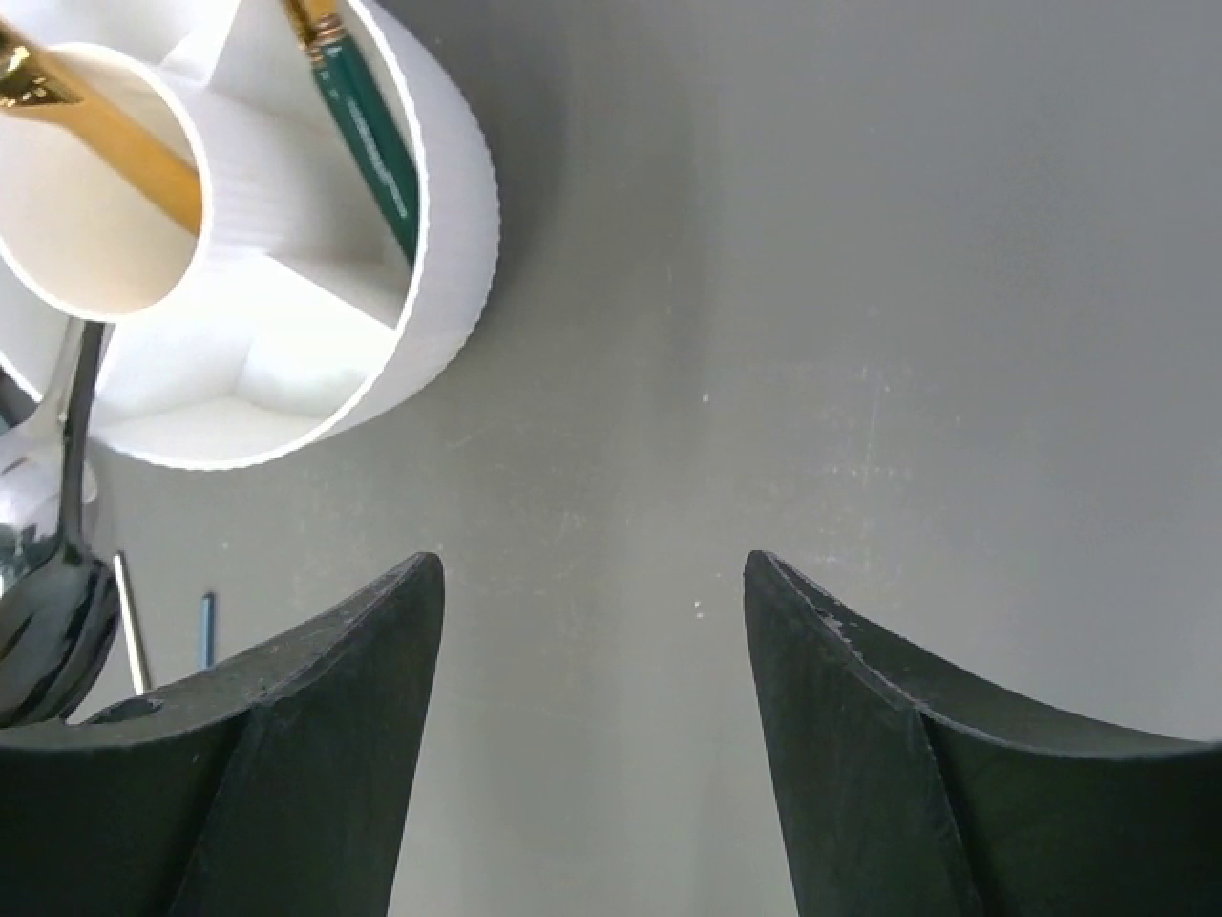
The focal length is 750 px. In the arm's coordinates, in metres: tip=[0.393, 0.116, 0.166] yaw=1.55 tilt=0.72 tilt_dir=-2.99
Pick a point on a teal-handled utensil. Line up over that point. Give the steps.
Teal-handled utensil: pixel (363, 134)
Where the gripper would land: (653, 453)
Offset right in the image ≈ -0.074 m
Offset up in the image ≈ 0.099 m
Image right, in the arm's axes = (cos(yaw), sin(yaw)) = (cos(1.55), sin(1.55)) = (0.021, 1.000)
Image up, in the arm's axes = (-sin(yaw), cos(yaw)) = (-1.000, 0.021)
Move = offset right × image right + offset up × image up = -0.074 × (0.021, 1.000) + 0.099 × (-1.000, 0.021) = (-0.101, -0.072) m
Goal = tip + move = (0.393, 0.116) + (-0.101, -0.072) = (0.292, 0.044) m
Distance to move = √((-0.101)² + (-0.072)²) = 0.124 m
Lined up already (within 0.02 m)? 0.124 ≥ 0.02, so no
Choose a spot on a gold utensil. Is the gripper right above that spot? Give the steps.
Gold utensil: pixel (107, 128)
Where the gripper would land: (653, 453)
Offset right in the image ≈ -0.128 m
Offset up in the image ≈ 0.095 m
Image right, in the arm's axes = (cos(yaw), sin(yaw)) = (cos(1.55), sin(1.55)) = (0.021, 1.000)
Image up, in the arm's axes = (-sin(yaw), cos(yaw)) = (-1.000, 0.021)
Move = offset right × image right + offset up × image up = -0.128 × (0.021, 1.000) + 0.095 × (-1.000, 0.021) = (-0.098, -0.126) m
Goal = tip + move = (0.393, 0.116) + (-0.098, -0.126) = (0.295, -0.010) m
Distance to move = √((-0.098)² + (-0.126)²) = 0.160 m
Lined up (within 0.02 m)? 0.160 ≥ 0.02, so no
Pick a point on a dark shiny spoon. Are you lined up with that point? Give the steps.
Dark shiny spoon: pixel (44, 574)
Where the gripper would land: (653, 453)
Offset right in the image ≈ -0.144 m
Offset up in the image ≈ -0.015 m
Image right, in the arm's axes = (cos(yaw), sin(yaw)) = (cos(1.55), sin(1.55)) = (0.021, 1.000)
Image up, in the arm's axes = (-sin(yaw), cos(yaw)) = (-1.000, 0.021)
Move = offset right × image right + offset up × image up = -0.144 × (0.021, 1.000) + (-0.015) × (-1.000, 0.021) = (0.012, -0.144) m
Goal = tip + move = (0.393, 0.116) + (0.012, -0.144) = (0.405, -0.028) m
Distance to move = √(0.012² + (-0.144)²) = 0.144 m
Lined up (within 0.02 m)? 0.144 ≥ 0.02, so no
